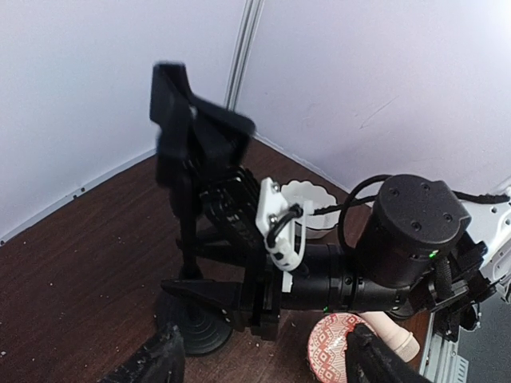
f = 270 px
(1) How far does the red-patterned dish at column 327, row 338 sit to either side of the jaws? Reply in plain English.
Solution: 9.5 cm right.
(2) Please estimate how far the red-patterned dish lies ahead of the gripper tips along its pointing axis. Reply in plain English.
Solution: 18.0 cm ahead.
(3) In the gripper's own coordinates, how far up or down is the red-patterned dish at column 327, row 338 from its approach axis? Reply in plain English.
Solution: Shift 25.2 cm down.
